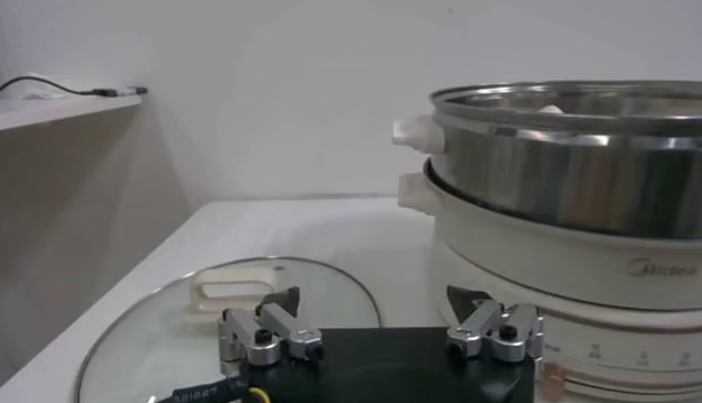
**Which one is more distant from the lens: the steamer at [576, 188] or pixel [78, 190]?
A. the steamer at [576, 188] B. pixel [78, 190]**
B

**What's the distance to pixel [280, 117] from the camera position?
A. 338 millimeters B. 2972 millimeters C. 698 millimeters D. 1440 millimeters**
C

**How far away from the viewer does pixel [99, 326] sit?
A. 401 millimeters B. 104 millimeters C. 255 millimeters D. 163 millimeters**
A

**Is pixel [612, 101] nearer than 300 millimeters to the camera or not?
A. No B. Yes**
A

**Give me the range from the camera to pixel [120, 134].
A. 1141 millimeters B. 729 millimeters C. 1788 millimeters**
B

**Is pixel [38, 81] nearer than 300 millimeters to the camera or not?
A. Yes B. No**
B

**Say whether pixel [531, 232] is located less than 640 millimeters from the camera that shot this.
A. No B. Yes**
B

